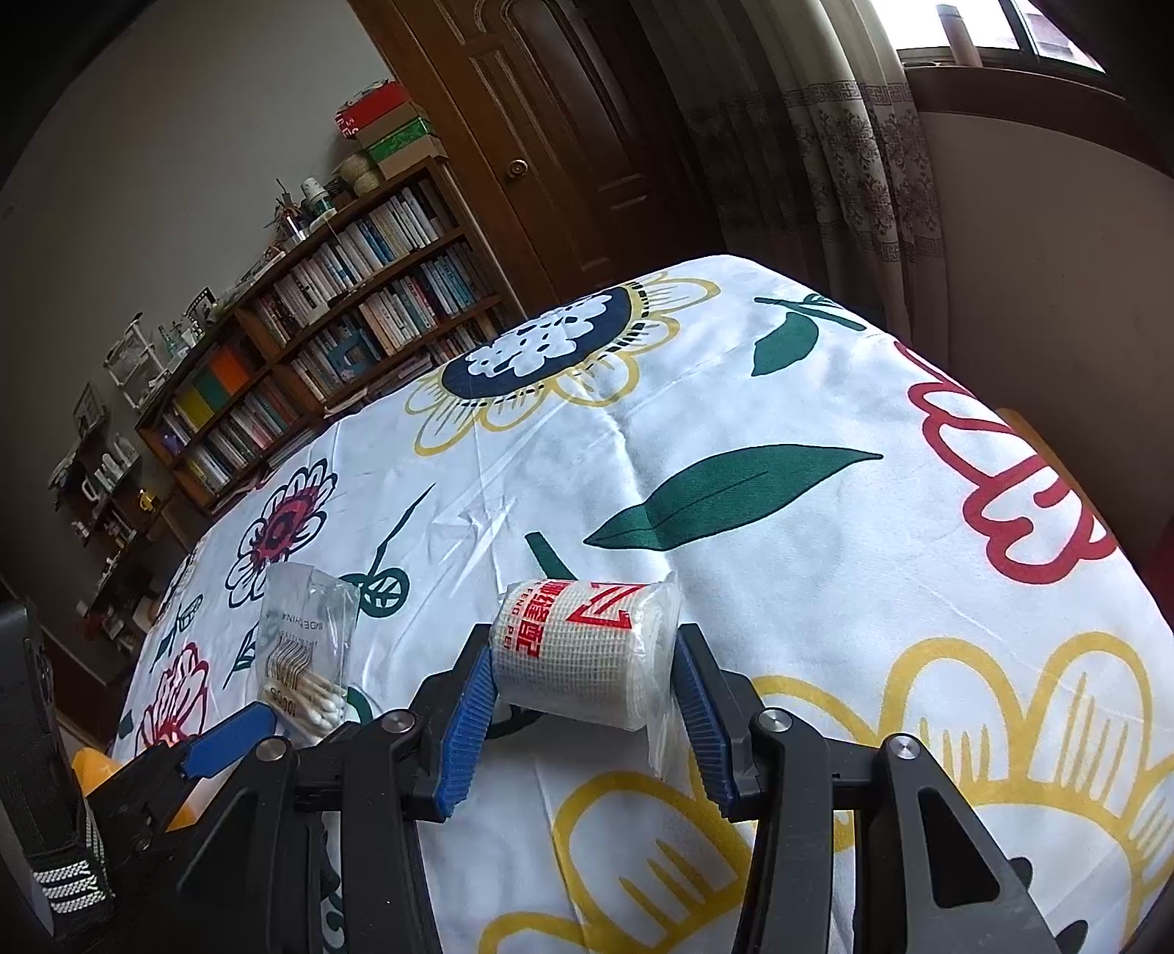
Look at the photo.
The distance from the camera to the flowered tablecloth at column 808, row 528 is 13.6 centimetres.
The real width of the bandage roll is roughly 4.4 centimetres.
